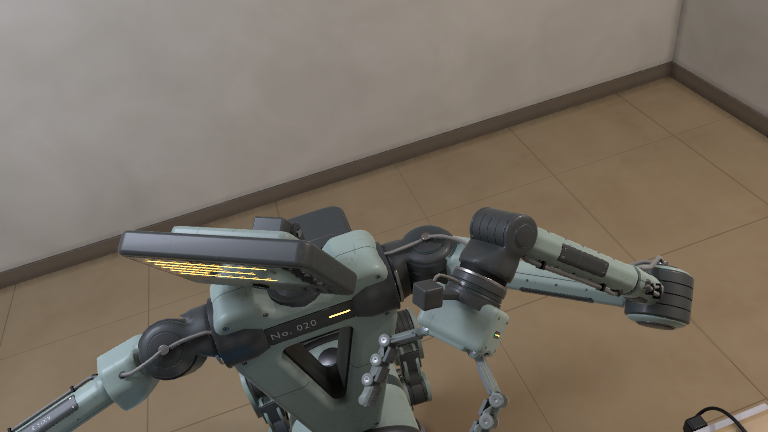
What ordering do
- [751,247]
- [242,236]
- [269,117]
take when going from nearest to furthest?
[242,236] → [751,247] → [269,117]

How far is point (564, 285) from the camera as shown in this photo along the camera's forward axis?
2.908 ft

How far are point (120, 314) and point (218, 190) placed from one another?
668 mm

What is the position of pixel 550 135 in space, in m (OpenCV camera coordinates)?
(0.798, -0.386, 2.835)

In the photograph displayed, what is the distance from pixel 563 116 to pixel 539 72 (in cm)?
27.1

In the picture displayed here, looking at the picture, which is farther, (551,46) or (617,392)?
(551,46)

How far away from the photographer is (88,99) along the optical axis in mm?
2269

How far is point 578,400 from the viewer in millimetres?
1792

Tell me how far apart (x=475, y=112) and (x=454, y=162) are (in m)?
0.27

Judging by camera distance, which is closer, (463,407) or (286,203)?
(463,407)

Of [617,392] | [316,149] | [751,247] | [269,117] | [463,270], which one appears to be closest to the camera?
[463,270]

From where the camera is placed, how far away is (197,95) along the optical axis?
2.39 metres

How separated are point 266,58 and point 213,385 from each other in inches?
50.03

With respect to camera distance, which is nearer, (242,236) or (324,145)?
(242,236)

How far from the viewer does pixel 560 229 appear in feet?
7.71

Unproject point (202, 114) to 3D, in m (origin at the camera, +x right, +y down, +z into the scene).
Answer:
(-0.749, -0.419, 2.441)

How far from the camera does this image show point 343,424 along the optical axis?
3.672 ft

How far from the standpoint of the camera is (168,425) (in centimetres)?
195.9

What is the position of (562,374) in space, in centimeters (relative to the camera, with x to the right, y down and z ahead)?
(56.3, 50.0, 186.6)

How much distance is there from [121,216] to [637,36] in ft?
8.37

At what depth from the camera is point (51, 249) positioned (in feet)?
8.54

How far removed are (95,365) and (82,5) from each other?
1.30 metres

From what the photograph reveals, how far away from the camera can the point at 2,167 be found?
2.33 meters
